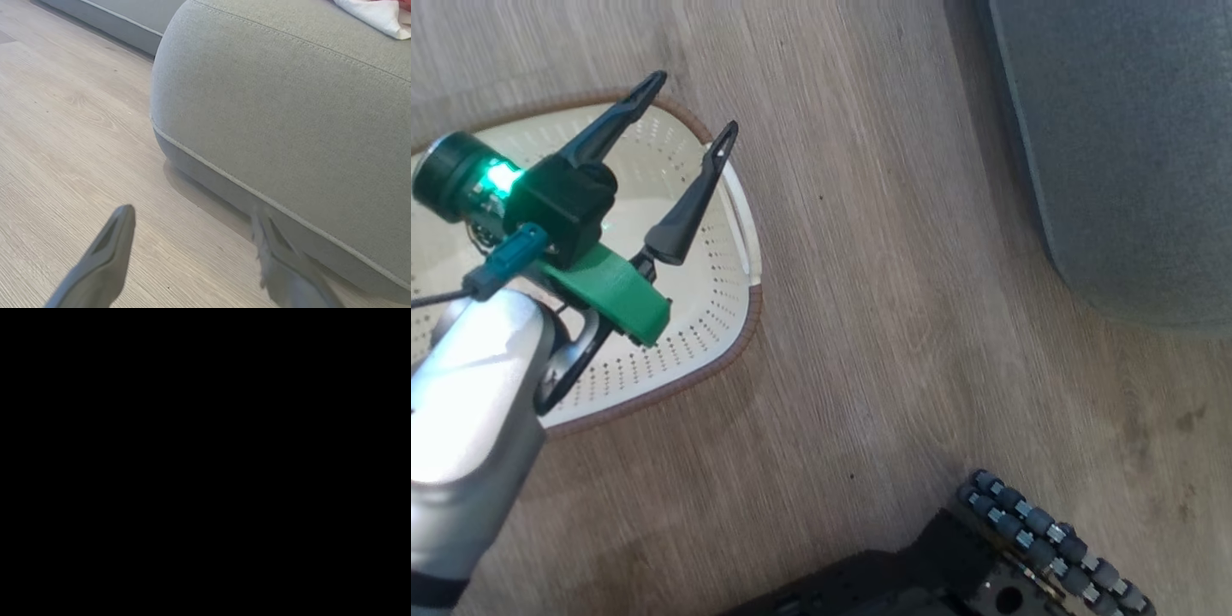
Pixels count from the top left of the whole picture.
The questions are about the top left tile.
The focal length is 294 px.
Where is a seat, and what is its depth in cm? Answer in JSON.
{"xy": [360, 138], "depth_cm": 34.8}
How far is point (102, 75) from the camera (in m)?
0.92
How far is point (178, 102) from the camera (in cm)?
48.3
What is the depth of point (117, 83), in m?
0.90
